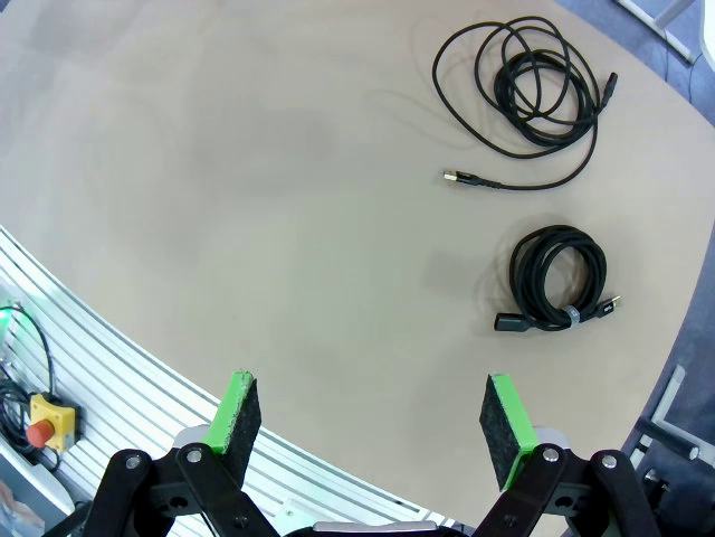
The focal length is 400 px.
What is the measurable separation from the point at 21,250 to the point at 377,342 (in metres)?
0.647

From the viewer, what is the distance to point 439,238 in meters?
0.382

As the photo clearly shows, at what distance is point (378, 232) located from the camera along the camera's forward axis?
0.384 meters

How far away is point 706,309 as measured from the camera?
4.002ft

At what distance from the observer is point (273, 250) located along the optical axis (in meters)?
0.386

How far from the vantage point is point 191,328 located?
388 mm

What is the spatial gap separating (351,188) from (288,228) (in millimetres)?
72

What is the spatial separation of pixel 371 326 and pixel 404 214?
0.366 feet

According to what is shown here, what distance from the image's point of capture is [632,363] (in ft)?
1.229

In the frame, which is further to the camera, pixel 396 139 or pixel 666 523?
pixel 666 523

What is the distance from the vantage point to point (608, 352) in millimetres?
376

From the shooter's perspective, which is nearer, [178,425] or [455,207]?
[455,207]

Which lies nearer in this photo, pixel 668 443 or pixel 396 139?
pixel 396 139

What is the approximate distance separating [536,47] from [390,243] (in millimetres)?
290

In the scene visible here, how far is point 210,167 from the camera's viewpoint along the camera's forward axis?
38.9 centimetres

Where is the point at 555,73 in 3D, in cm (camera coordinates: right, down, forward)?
(22.3, -23.2, 38.0)

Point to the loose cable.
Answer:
[525,85]

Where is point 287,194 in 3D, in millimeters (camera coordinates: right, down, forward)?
(-69, -82, 387)
